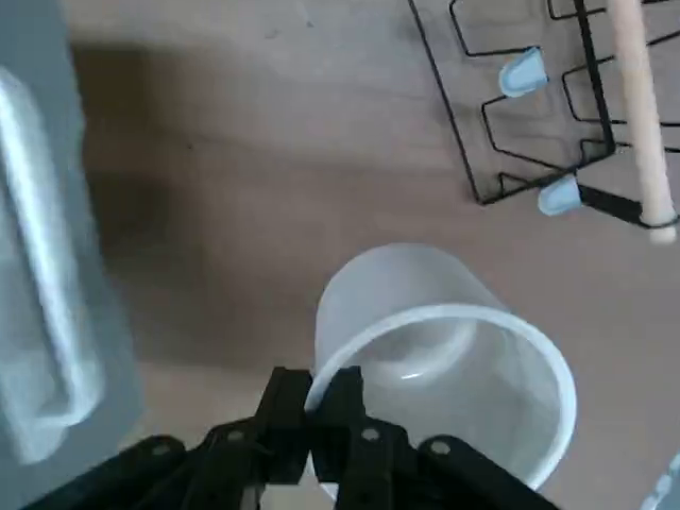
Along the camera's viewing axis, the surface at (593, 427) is 50.8 centimetres out.
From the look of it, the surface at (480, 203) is 40.8 centimetres from the camera.
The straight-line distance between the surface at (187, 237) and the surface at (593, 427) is 53.7 centimetres.
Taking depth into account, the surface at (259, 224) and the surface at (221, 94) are 13.0 centimetres apart.
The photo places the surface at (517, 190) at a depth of 39.8 centimetres.
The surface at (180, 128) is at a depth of 39.6 centimetres.
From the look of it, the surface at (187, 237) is 43.7 centimetres from the camera.
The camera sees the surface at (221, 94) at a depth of 38.3 centimetres.
